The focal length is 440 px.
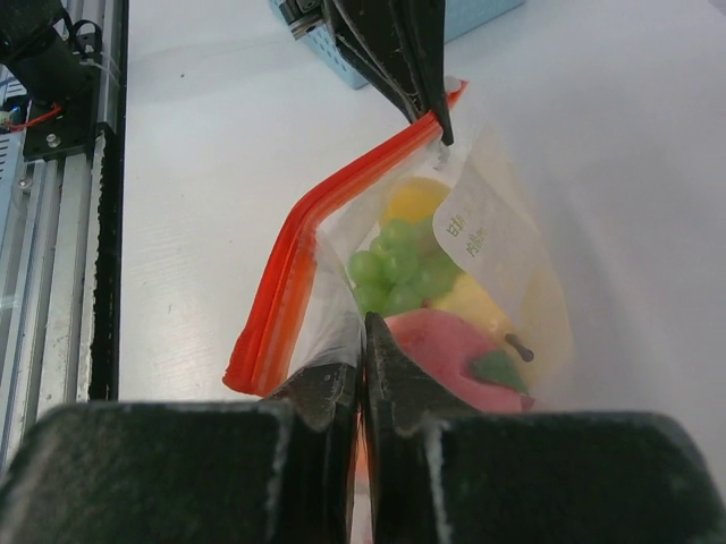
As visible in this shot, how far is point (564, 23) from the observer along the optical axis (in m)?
0.523

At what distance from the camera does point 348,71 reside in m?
0.466

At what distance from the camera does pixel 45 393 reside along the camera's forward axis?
34.2 cm

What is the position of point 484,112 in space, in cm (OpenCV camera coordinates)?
(12.3, -16.5, 45.8)

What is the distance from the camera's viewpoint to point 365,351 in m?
0.108

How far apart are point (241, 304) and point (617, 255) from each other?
12.59 inches

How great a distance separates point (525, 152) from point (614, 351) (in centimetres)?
20.5

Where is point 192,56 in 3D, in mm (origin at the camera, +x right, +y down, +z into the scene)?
(-211, -261, 531)

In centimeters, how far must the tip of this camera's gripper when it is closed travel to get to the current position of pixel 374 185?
6.9

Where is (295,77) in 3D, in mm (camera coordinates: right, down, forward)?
(-81, -221, 501)

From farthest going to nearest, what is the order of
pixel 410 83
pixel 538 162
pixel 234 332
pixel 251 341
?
pixel 538 162, pixel 234 332, pixel 410 83, pixel 251 341

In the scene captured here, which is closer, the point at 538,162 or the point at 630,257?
the point at 630,257

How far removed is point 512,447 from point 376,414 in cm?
4.1

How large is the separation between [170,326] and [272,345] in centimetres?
25.7

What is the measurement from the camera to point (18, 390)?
0.345 m

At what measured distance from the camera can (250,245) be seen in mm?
397

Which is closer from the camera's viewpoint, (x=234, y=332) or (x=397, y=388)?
(x=397, y=388)

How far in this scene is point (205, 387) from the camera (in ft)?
1.112

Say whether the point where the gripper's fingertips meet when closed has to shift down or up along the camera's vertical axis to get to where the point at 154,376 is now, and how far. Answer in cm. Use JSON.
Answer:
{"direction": "down", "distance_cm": 6.6}

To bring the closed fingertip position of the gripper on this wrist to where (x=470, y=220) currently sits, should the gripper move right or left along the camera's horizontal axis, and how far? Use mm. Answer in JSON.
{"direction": "right", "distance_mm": 48}

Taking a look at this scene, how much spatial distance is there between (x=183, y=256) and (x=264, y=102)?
201 millimetres

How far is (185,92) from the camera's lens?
500 millimetres

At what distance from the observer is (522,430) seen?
33 mm

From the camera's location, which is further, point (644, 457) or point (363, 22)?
point (363, 22)

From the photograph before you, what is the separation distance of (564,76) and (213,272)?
0.420 m

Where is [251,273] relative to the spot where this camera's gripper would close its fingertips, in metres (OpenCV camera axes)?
(-0.098, -0.015, 0.234)

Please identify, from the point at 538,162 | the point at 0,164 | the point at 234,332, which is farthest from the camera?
the point at 0,164
